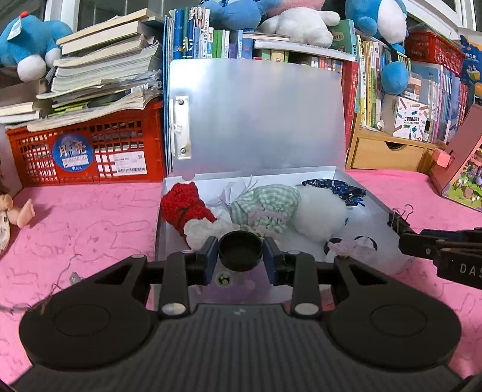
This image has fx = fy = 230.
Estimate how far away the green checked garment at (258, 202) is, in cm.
27.7
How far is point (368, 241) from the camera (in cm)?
22.5
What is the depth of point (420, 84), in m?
0.371
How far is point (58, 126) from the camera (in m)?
0.230
